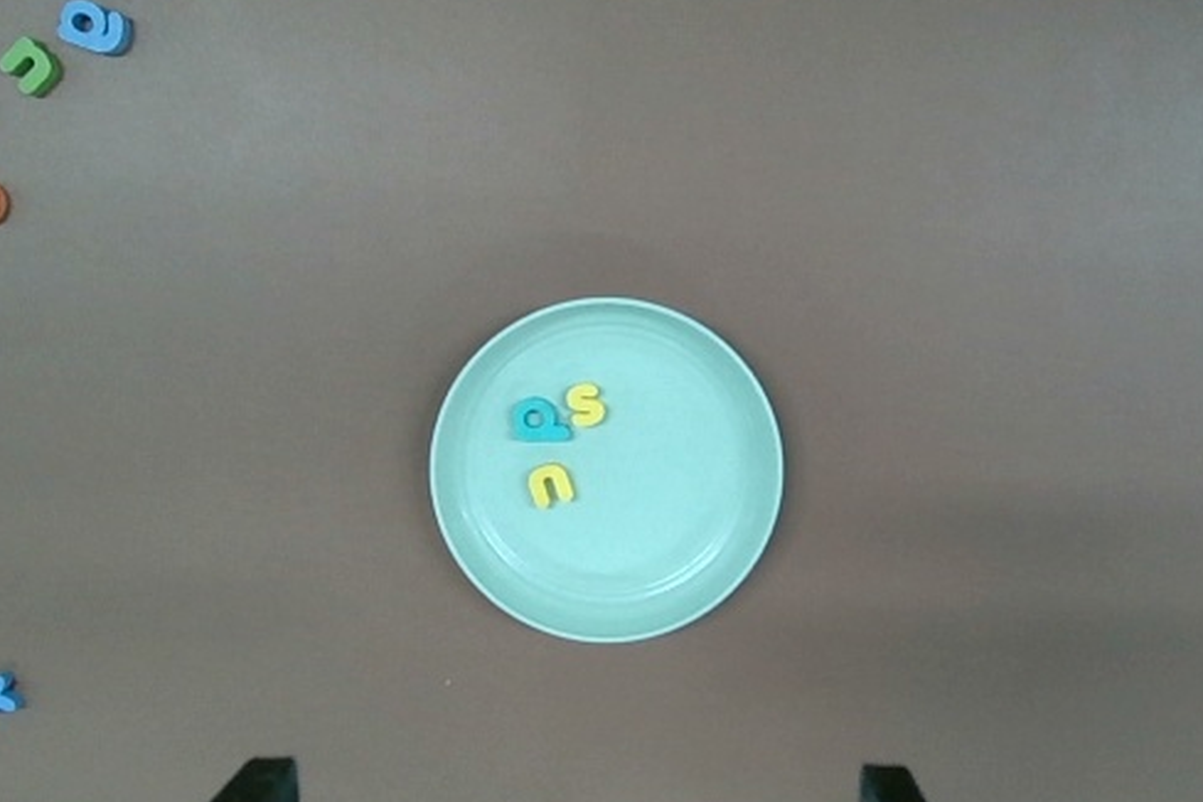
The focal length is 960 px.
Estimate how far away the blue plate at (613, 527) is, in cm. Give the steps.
True span ~ 19.7 cm
Opposite edges: (431, 469), (781, 469)
Apparent span = 781 - 431 = 350 px
Distance = focal length * true span / apparent span = 960 * 19.7 / 350 = 54.0 cm
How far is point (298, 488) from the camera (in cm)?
56.3
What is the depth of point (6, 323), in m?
0.545
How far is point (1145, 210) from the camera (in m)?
0.537
